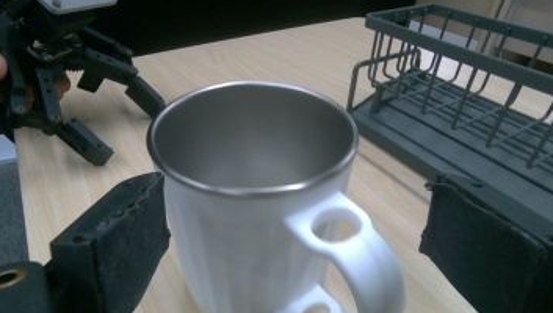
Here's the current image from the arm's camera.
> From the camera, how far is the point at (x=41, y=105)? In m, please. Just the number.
0.253
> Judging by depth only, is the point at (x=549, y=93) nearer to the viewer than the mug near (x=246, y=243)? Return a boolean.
False
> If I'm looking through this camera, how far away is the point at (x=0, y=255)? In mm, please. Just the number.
904
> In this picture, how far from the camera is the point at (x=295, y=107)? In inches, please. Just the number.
7.0
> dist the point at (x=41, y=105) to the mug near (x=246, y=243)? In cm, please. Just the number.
22.1
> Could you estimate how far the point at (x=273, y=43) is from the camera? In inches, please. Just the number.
21.1
